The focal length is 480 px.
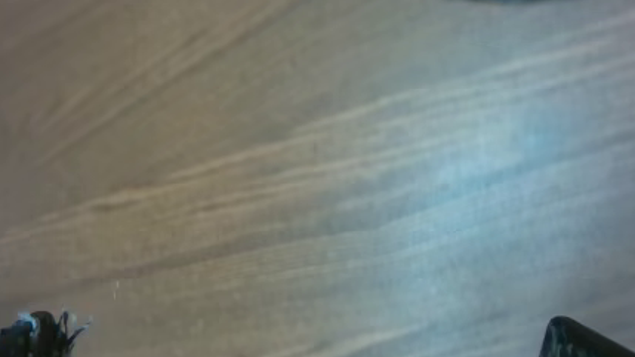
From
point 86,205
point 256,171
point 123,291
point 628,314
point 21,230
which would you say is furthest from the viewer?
point 21,230

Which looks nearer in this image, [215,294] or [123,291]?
[215,294]

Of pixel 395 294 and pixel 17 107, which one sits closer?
pixel 395 294

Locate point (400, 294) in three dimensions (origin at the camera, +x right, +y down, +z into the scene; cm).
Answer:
(5.8, 8.1, 34.1)

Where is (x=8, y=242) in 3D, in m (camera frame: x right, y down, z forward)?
(-0.332, 0.068, 0.508)

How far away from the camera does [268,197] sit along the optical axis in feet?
1.278

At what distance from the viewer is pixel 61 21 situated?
1.685 ft

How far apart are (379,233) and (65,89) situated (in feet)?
1.211

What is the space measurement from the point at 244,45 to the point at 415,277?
23.9 centimetres

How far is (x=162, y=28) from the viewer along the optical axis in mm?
454

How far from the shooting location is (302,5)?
0.396m

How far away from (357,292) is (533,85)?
0.188 meters

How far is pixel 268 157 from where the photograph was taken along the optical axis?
393 millimetres

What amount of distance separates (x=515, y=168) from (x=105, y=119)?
0.377m

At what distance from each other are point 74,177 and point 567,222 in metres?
0.440

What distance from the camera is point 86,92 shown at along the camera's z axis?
486 mm

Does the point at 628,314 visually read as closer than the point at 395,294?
Yes

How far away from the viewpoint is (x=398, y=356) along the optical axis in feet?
1.106

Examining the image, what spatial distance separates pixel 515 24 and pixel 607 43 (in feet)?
0.189

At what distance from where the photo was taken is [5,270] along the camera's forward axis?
19.90 inches

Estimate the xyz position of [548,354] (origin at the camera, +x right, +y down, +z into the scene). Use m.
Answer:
(0.046, 0.035, 0.096)

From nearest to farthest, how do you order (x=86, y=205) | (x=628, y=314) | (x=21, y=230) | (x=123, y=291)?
1. (x=628, y=314)
2. (x=123, y=291)
3. (x=86, y=205)
4. (x=21, y=230)

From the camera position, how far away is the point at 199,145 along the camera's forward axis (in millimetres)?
422
